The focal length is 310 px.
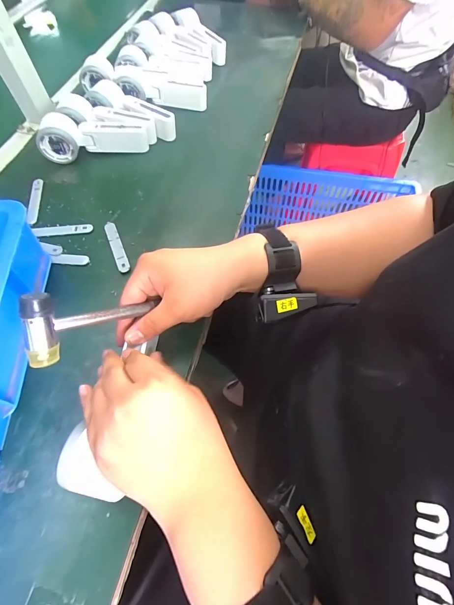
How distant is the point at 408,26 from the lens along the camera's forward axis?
0.707 metres

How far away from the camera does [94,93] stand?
522 mm

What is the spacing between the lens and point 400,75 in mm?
804

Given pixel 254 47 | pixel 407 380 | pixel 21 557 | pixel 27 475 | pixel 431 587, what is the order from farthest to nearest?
1. pixel 254 47
2. pixel 27 475
3. pixel 21 557
4. pixel 407 380
5. pixel 431 587

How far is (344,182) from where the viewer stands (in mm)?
1005

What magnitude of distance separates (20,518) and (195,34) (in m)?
0.848

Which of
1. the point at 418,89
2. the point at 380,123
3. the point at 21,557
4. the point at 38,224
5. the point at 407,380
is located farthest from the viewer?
the point at 380,123

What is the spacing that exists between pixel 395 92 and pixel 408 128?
149mm

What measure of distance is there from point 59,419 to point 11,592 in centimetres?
13.5

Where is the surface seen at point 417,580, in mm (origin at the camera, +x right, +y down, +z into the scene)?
(97, 142, 160)

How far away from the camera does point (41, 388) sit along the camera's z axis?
33.8cm

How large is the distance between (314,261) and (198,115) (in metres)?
0.427

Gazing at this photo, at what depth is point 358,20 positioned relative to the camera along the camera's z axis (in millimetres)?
663

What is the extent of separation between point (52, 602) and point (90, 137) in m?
0.572

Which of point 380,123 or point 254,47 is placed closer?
point 254,47

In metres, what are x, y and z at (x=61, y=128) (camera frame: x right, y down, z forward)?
(-0.261, -0.275, 0.495)

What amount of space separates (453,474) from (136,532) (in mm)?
261

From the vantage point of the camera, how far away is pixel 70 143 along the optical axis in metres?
0.495

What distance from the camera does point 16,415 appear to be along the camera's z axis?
0.324 m

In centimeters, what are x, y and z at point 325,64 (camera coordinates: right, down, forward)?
(29.3, -71.1, 93.8)

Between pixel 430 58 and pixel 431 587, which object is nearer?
pixel 431 587

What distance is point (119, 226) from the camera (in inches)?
17.56

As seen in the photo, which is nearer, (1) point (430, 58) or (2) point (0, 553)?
(2) point (0, 553)
